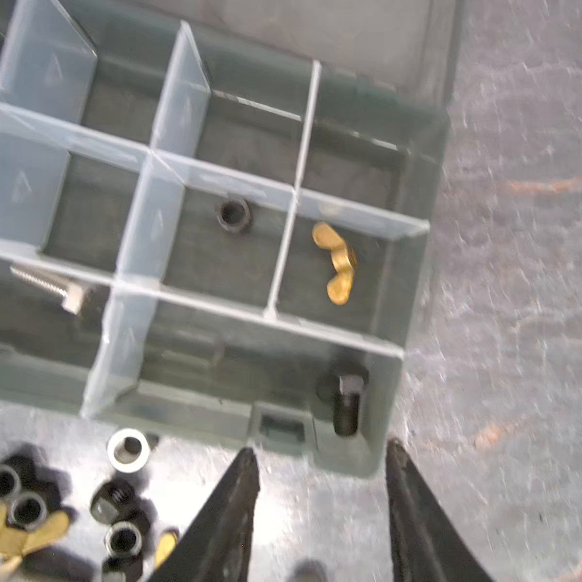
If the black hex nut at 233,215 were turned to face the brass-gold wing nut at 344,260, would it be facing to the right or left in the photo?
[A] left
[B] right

B

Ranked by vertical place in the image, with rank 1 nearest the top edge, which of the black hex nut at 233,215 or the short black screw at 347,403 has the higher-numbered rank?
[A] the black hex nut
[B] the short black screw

B

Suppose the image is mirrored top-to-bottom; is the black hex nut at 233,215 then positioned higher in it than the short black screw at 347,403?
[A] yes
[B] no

B

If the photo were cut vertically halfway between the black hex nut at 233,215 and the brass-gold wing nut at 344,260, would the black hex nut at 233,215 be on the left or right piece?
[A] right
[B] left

B

